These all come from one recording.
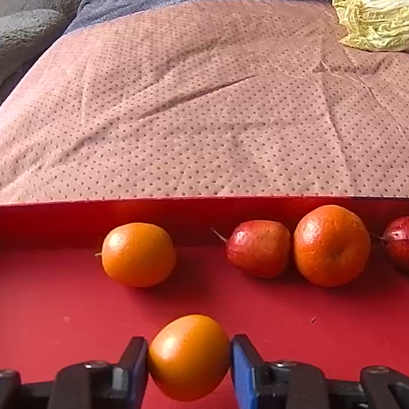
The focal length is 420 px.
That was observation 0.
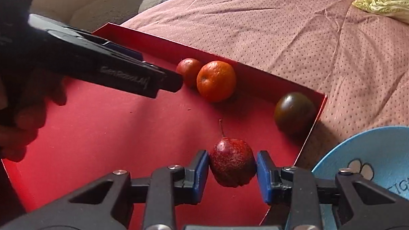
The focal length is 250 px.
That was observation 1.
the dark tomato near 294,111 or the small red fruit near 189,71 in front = the dark tomato
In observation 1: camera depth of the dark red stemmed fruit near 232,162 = 12.5 cm
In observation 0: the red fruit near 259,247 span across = 3.2 cm
